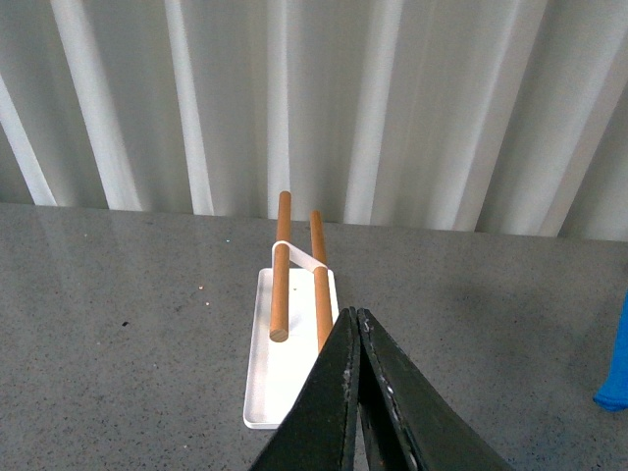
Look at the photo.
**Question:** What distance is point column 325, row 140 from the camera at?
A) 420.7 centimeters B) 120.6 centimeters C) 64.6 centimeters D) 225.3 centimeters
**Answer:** C)

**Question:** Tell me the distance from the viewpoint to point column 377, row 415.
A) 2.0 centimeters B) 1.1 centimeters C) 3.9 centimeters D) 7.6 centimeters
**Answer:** D)

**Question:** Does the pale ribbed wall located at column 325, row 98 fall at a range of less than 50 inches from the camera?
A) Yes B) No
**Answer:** A)

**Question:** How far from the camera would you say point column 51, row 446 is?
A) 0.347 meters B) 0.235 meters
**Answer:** A)

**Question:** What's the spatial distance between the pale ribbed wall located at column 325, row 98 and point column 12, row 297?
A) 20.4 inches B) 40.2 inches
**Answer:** A)

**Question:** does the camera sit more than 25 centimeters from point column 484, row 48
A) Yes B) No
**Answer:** A)

